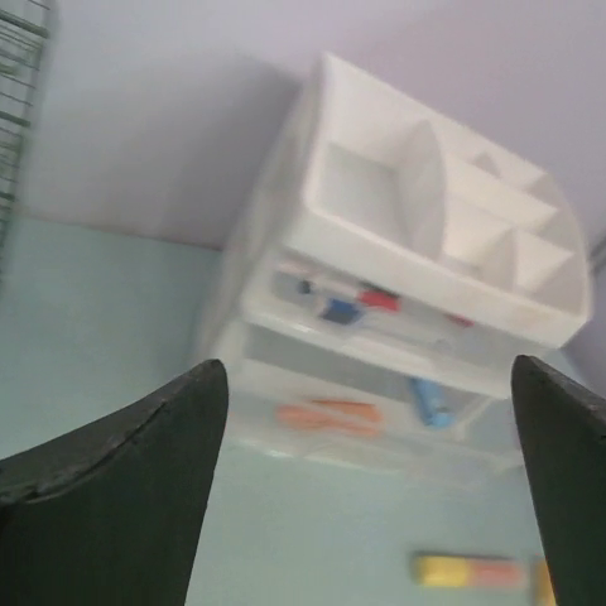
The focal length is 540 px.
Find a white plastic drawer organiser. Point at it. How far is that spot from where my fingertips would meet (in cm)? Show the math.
Where the fingertips would meet: pixel (370, 370), depth ≈ 14.9 cm
White plastic drawer organiser: pixel (405, 277), depth ≈ 34.1 cm
Forward = object depth - fingertip depth = 34.1 - 14.9 = 19.2 cm
Right of the fingertips ≈ 2.0 cm
Down from the fingertips ≈ -3.5 cm
Distance = √(forward² + right² + down²) = √(19.2² + 2.0² + (-3.5)²) = 19.6 cm
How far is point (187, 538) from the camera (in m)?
0.12
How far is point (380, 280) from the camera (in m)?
0.34
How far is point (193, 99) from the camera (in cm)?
47.7
